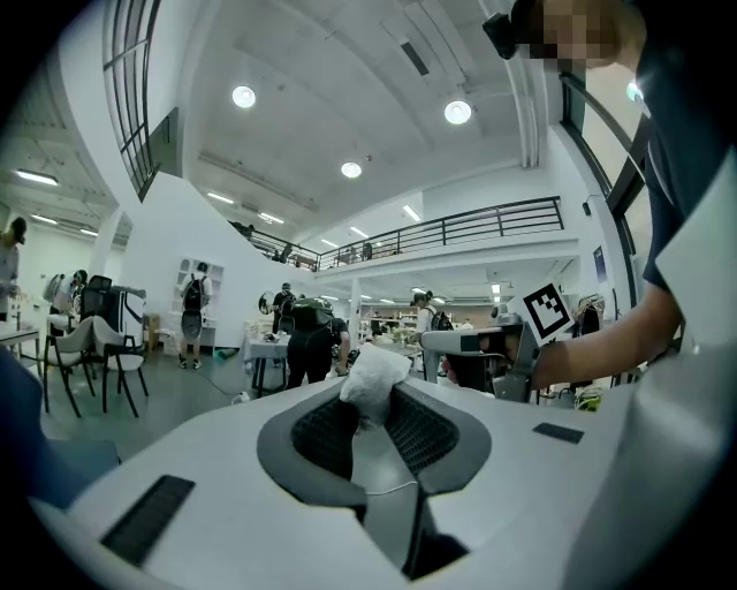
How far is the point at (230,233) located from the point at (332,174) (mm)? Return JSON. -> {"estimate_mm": 4517}
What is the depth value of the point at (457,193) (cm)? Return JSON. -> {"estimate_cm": 461.7}
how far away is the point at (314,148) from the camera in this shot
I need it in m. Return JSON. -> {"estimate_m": 4.868}
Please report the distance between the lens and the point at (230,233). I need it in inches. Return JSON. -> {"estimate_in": 149.1}
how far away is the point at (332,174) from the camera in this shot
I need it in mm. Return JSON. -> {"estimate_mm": 6146}
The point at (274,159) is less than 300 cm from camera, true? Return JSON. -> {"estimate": false}
